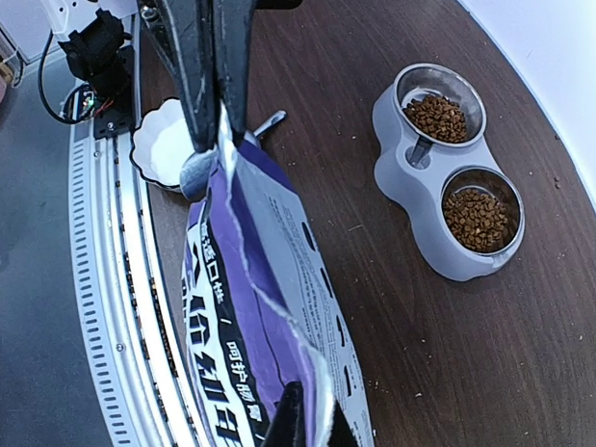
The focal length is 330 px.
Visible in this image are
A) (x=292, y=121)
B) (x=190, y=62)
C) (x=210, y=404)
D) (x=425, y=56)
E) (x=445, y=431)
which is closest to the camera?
(x=190, y=62)

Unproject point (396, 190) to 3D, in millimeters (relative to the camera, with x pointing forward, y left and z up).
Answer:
(394, -122, 41)

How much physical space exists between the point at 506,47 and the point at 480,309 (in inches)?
22.16

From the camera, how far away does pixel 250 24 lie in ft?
0.239

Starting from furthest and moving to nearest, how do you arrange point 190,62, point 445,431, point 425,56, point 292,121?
point 425,56 > point 292,121 > point 445,431 > point 190,62

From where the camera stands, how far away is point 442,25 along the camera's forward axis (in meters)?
0.541

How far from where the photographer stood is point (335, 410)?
7.2 centimetres

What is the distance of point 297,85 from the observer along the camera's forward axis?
0.464m

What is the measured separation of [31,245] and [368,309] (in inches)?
18.75

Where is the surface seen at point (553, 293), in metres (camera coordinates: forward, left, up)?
(0.375, -0.379, -0.105)

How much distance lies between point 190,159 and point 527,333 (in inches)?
19.25

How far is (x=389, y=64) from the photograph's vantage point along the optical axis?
489 mm

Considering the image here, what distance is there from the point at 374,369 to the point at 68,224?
44.0 centimetres

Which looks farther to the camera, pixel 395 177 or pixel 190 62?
pixel 395 177

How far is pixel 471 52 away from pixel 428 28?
0.097 meters

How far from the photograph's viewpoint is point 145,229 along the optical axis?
386mm

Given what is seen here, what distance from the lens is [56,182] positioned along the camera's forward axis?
39.9 centimetres

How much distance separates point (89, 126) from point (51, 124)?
0.301 ft

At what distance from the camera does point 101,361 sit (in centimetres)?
32.8

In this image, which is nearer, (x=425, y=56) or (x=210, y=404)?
(x=210, y=404)

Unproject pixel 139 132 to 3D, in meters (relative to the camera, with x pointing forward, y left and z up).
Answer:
(0.384, 0.209, 0.119)

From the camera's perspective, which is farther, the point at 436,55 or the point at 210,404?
the point at 436,55

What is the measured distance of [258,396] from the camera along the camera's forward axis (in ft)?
0.364
